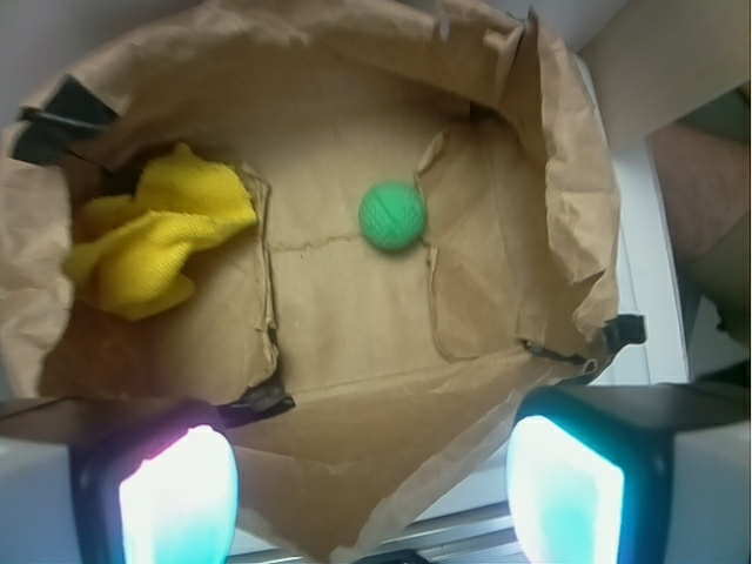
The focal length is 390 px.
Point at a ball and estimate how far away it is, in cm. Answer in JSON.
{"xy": [390, 216], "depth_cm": 24.3}
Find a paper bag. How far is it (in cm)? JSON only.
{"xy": [564, 165], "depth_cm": 15.8}
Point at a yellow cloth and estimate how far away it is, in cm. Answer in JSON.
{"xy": [147, 241], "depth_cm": 20.3}
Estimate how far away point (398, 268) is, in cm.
26.5
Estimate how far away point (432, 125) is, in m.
0.269
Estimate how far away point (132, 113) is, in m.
0.212
